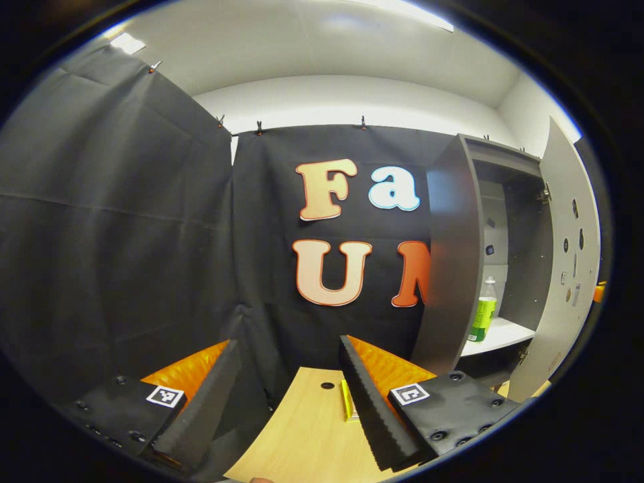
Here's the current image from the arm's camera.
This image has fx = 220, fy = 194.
1. Can you tell me which is farther away, the spot at column 136, row 235 or the spot at column 252, row 188? Reply in plain English.
The farther one is the spot at column 252, row 188.
2. I'd like the distance from the camera to the spot at column 400, row 260. Round it. Reply in plain English.
87 cm.
3. how far away is the spot at column 240, row 273 from the spot at column 136, row 235
Round it. Reply in plain English.
Close to 55 cm.
4. what depth is the spot at column 352, row 158 at
Round it. Reply in plain English.
Roughly 98 cm from the viewpoint.
